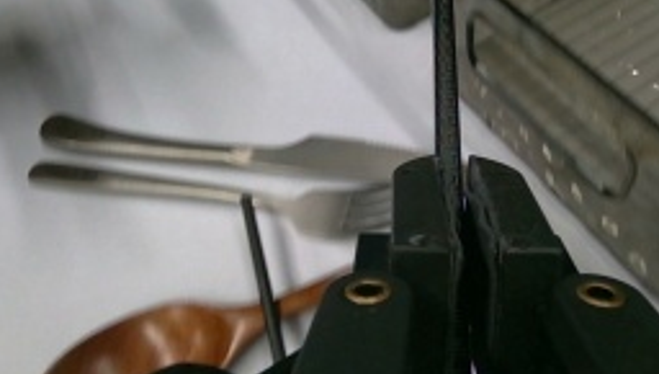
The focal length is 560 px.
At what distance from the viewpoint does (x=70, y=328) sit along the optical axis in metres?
0.236

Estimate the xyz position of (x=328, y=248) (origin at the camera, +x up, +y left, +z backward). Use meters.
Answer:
(-0.025, 0.000, -0.228)

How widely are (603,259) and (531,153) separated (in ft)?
0.159

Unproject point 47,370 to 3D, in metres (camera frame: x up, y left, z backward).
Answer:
(-0.069, 0.105, -0.228)

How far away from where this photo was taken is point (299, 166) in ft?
0.814

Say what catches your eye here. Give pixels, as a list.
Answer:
- thin black chopstick (446, 32)

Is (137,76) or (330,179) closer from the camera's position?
(330,179)

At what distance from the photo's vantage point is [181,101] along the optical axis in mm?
291

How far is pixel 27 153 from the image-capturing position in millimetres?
292

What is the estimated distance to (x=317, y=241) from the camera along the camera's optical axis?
0.231m

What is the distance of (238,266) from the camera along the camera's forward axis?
0.767 feet

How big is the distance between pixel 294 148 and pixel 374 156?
3.7cm

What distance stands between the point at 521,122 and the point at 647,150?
6.6cm

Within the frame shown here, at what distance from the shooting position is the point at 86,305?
0.786 ft

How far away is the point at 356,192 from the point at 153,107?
122mm

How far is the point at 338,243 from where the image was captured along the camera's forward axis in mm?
228

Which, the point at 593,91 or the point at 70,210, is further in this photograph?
the point at 70,210

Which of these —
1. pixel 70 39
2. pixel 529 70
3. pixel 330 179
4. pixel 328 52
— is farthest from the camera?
pixel 70 39
